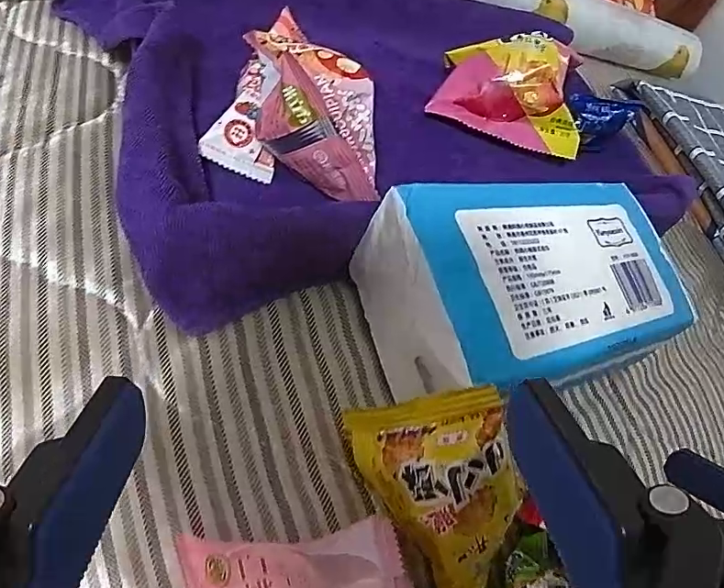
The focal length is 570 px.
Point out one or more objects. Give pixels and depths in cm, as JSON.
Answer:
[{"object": "purple terry towel", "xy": [189, 186], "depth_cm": 21.8}, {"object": "yellow foil snack packet", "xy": [442, 502], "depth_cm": 17.6}, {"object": "blue-and-white soft tissue pack", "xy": [519, 278], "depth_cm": 21.2}]

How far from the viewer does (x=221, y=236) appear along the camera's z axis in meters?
0.201

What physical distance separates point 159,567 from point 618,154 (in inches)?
15.03

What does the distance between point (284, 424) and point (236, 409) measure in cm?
1.9

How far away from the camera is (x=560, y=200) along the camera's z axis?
0.251 meters

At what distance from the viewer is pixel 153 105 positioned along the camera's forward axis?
21.8cm

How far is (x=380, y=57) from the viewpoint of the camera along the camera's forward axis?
0.362 m

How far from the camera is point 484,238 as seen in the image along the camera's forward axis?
216 mm

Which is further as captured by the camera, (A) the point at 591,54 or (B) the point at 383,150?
(A) the point at 591,54

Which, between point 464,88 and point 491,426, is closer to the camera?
point 491,426

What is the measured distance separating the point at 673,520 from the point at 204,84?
29.2cm

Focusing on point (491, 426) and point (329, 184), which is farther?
point (329, 184)

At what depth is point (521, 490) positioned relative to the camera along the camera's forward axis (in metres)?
0.187

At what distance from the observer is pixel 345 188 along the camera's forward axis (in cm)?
24.3

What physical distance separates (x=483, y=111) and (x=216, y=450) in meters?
0.256

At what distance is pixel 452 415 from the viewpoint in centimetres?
17.9

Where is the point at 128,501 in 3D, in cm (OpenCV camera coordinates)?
(-7.9, 7.4, 17.5)

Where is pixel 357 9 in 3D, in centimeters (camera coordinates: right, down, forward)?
(-0.1, -19.8, 35.9)
